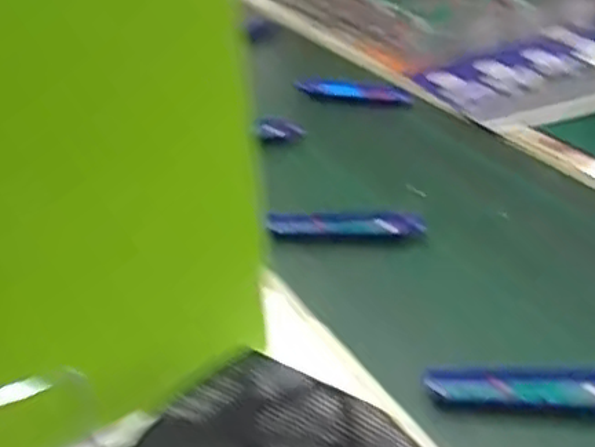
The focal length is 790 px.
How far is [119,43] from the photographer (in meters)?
0.537

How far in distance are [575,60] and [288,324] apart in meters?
0.841

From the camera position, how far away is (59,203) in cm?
61.2

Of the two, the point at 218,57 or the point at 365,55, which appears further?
the point at 365,55

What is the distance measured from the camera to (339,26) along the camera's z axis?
1.526m

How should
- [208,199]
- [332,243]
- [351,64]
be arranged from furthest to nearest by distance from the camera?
[351,64]
[332,243]
[208,199]

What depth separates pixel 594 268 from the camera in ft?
3.068

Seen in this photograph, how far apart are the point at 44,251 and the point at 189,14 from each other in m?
0.224

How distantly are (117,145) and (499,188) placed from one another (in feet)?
1.765

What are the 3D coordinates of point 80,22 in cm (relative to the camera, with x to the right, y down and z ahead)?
(-13.2, -12.2, 48.3)

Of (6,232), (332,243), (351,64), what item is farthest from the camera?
(351,64)

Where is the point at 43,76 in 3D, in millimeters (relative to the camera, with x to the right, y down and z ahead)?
(-158, -91, 492)

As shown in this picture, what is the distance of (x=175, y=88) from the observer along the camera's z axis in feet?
2.040

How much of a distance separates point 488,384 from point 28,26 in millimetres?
457

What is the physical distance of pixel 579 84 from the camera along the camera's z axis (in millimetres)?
1203

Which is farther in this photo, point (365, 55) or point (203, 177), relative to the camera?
point (365, 55)

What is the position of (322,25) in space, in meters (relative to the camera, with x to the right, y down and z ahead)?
(0.049, -0.377, 1.510)

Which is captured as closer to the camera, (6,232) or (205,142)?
(6,232)

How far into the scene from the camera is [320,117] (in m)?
1.168

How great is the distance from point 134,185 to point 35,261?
101 millimetres

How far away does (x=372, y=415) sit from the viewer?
0.601 meters

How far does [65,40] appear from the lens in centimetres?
48.2

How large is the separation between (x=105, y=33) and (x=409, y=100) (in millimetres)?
739
